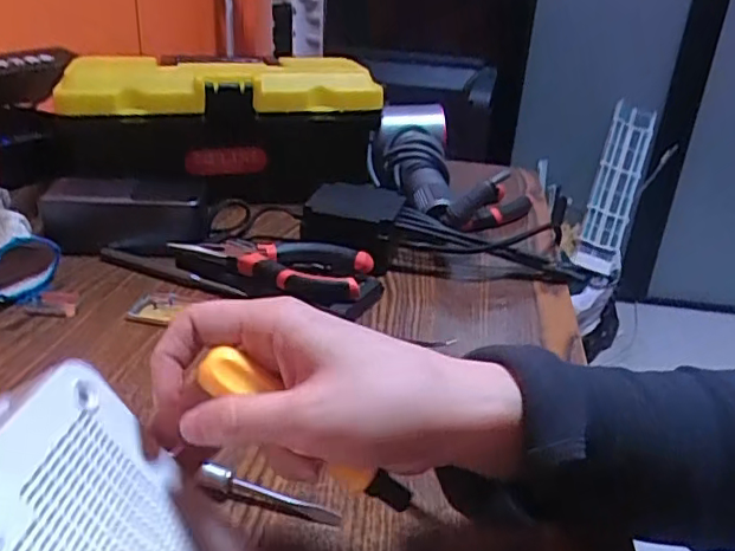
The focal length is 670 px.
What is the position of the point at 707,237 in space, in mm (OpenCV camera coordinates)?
(875, -99, 1718)

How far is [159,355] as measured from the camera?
0.828ft

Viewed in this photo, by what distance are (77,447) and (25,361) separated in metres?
0.224

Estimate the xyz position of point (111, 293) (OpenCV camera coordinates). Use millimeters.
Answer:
(-187, 13, 489)

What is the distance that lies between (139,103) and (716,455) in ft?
1.616

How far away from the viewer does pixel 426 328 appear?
0.488 metres

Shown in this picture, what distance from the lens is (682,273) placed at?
5.693 feet

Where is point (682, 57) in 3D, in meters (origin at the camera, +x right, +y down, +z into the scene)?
(0.682, -0.473, 1.446)

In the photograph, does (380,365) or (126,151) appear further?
(126,151)

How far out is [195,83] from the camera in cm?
56.9

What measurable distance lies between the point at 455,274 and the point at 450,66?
753 millimetres

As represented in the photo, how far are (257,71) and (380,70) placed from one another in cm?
49.1

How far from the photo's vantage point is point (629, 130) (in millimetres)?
1497

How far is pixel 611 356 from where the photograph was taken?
61.91 inches

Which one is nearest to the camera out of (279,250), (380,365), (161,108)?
(380,365)

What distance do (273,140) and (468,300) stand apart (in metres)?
0.240

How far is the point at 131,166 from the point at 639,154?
4.028ft

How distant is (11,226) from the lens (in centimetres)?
50.1

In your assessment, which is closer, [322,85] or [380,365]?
[380,365]

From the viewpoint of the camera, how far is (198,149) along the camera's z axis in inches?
23.57

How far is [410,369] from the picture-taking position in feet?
0.805

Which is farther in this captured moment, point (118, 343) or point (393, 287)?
point (393, 287)

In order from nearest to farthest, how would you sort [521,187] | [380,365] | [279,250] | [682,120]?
[380,365] → [279,250] → [521,187] → [682,120]
